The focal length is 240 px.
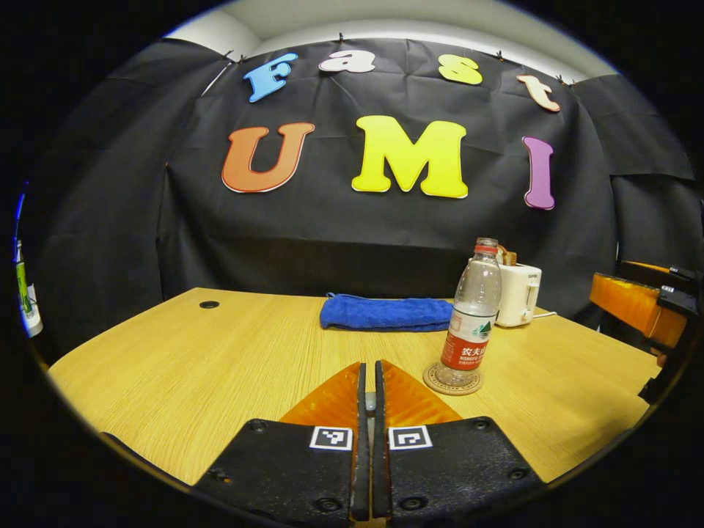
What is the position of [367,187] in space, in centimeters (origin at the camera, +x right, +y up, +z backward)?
(4.0, 24.7, -63.3)

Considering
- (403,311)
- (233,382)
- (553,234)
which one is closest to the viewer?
(233,382)

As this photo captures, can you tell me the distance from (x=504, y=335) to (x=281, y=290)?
0.607 meters

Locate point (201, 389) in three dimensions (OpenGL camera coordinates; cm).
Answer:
(-19.6, -17.7, -21.1)

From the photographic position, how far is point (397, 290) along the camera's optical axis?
26.30 inches

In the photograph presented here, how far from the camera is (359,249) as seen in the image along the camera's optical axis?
2.107ft

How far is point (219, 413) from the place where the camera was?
179mm

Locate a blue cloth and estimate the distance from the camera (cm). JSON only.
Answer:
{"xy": [386, 313], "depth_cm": 49.0}

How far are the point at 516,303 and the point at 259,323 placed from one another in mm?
560

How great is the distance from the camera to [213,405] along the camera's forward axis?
188 mm

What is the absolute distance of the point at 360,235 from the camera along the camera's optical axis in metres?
0.637

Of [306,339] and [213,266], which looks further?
[213,266]

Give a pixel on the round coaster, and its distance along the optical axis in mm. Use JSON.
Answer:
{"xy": [452, 390], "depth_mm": 245}

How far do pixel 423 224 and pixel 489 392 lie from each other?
513 mm

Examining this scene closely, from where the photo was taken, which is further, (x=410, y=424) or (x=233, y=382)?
(x=233, y=382)

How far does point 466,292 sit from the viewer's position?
0.816 ft

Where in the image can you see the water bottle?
(472, 314)

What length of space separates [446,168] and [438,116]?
0.748ft

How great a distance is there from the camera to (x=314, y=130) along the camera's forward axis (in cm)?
63.8

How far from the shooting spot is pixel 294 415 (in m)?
0.083

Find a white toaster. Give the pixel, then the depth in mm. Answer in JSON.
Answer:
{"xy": [518, 295], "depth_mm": 414}
